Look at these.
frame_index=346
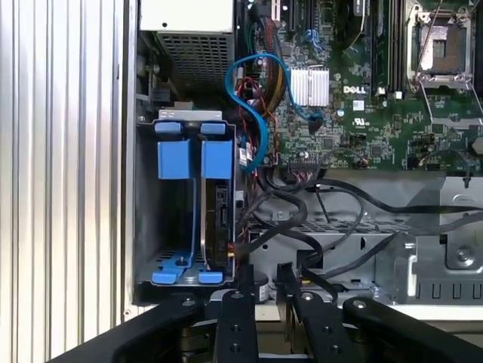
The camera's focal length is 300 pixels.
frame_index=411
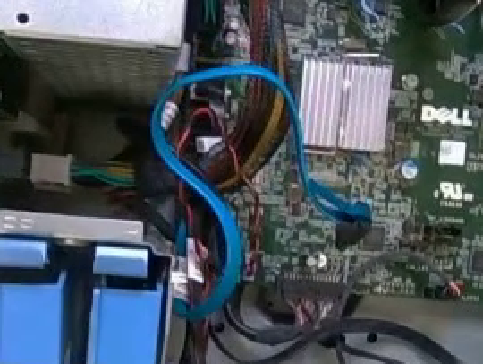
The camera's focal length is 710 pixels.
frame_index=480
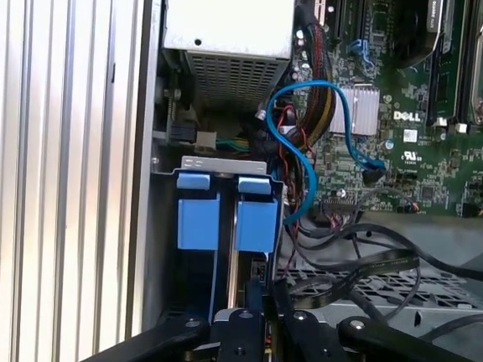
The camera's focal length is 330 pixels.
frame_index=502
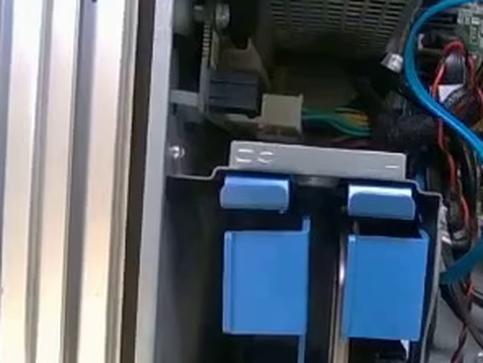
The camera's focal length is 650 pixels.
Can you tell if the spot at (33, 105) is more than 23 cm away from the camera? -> Yes
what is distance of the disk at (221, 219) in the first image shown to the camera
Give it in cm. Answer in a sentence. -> The camera sees the disk at (221, 219) in the first image shown at a depth of 21.4 cm.
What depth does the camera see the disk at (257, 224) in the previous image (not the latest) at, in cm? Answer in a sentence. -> The z-distance from the camera to the disk at (257, 224) in the previous image (not the latest) is 17.2 cm.
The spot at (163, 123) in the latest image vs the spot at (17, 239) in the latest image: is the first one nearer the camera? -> Yes
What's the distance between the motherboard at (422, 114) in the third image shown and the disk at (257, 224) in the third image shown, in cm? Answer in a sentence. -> The 3D distance between the motherboard at (422, 114) in the third image shown and the disk at (257, 224) in the third image shown comes to 23.6 cm.
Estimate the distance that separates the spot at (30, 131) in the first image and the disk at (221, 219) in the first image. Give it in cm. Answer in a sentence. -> A string stretched from the spot at (30, 131) in the first image to the disk at (221, 219) in the first image would measure 28.5 cm.
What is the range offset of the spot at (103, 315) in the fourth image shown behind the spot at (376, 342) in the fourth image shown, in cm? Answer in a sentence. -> The distance from the camera to the spot at (103, 315) in the fourth image shown exceeds that to the spot at (376, 342) in the fourth image shown by 15.8 cm.
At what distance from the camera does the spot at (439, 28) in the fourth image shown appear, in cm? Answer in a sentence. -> Seen from the camera, the spot at (439, 28) in the fourth image shown lies at a depth of 27.6 cm.
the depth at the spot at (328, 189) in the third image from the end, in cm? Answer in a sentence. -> By my estimate, the spot at (328, 189) in the third image from the end is 36.1 cm from the camera.
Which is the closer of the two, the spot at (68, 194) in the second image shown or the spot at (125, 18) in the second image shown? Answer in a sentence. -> Of the two, the spot at (68, 194) in the second image shown and the spot at (125, 18) in the second image shown, the one nearest the camera is the spot at (125, 18) in the second image shown.
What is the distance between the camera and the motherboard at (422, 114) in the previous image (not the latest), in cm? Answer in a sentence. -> Measured from the camera, the motherboard at (422, 114) in the previous image (not the latest) is 31.9 cm away.
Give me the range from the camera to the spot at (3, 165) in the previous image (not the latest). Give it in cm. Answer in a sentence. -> The spot at (3, 165) in the previous image (not the latest) appears at a camera distance of 30.6 cm.
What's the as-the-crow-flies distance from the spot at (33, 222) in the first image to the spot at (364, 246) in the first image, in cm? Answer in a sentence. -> The actual distance between the spot at (33, 222) in the first image and the spot at (364, 246) in the first image is close to 36.7 cm.
